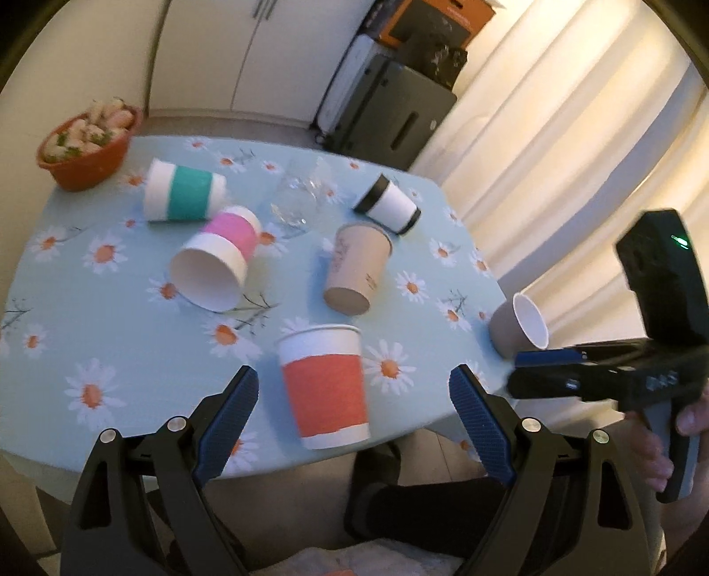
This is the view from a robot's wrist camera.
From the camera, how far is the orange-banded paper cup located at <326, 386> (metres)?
Approximately 0.190 m.
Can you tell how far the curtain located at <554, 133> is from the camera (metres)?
It's about 0.645 m away.
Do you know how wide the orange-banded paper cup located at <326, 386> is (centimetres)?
roughly 6.2 cm
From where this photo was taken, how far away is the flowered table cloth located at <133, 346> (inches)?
7.1 in.
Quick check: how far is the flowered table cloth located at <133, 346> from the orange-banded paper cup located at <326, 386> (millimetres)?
I'd say 178 mm.
